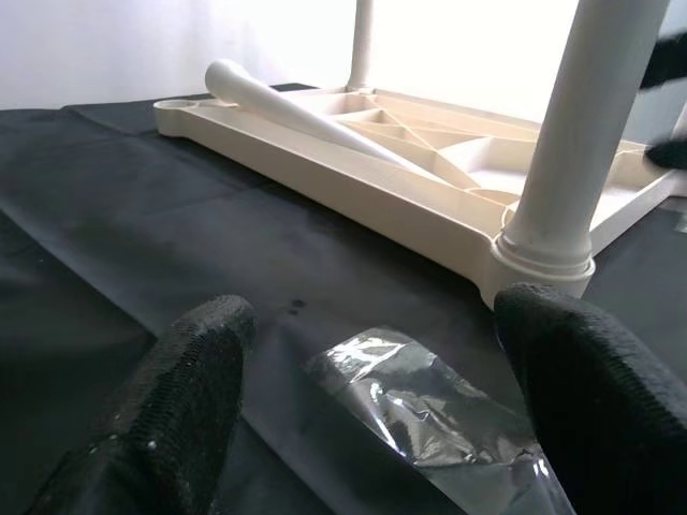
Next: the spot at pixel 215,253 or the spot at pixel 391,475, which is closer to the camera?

The spot at pixel 391,475.

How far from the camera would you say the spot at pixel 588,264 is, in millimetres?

243 millimetres.

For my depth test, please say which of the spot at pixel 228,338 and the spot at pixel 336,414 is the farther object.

The spot at pixel 336,414.

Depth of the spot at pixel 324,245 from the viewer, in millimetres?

319 millimetres.

